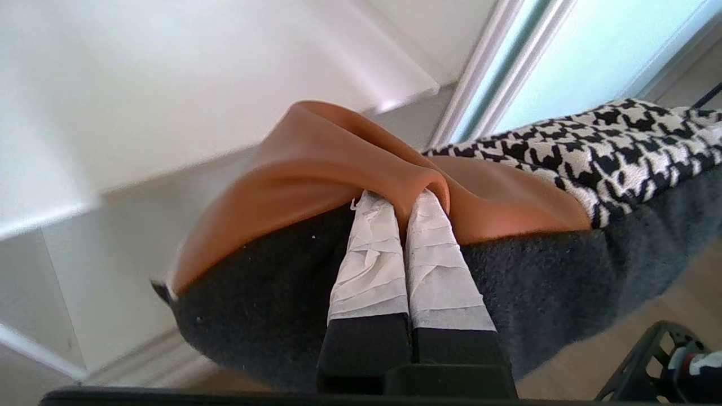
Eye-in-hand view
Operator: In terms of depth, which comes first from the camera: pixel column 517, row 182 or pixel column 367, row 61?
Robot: pixel column 517, row 182
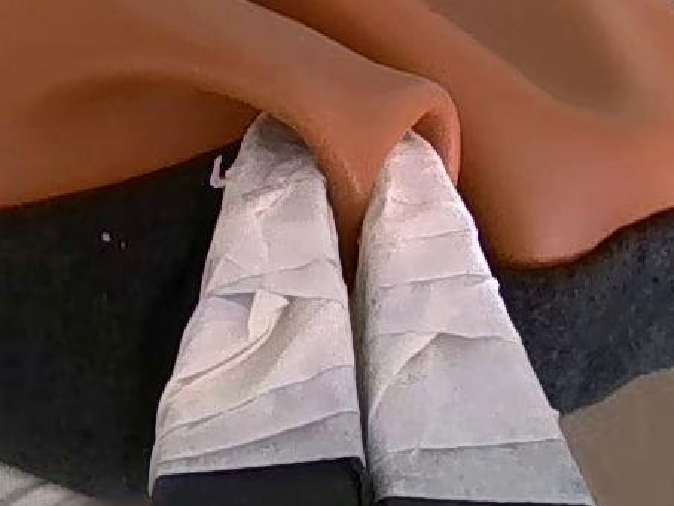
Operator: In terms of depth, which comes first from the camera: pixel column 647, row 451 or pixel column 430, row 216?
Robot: pixel column 430, row 216
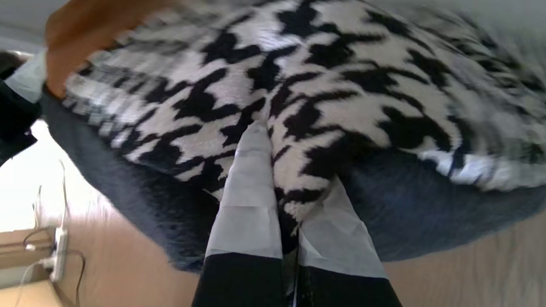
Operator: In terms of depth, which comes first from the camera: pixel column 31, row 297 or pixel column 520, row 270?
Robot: pixel column 520, row 270
